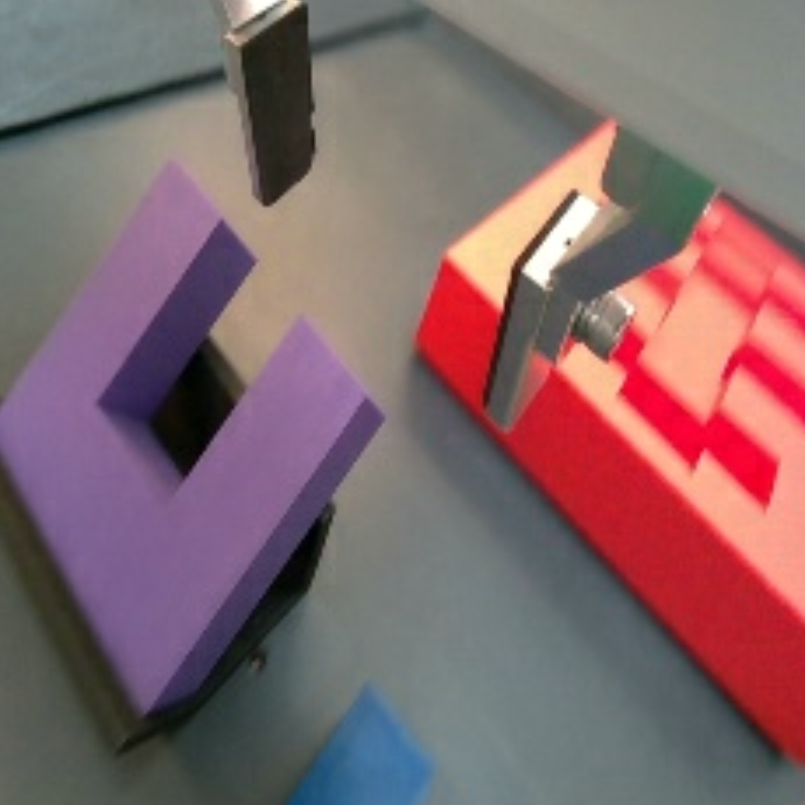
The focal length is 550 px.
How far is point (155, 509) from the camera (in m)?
0.171
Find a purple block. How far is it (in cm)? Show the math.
Position in the image: (162, 568)
Edges: (36, 354), (300, 537)
Apparent span = √((300 − 36)² + (537 − 354)²) = 321 px
True span ≈ 10.6 cm
Depth = focal length × true span / apparent span = 550 × 10.6 / 321 = 18.2 cm
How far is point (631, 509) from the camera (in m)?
0.249
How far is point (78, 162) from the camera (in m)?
0.319
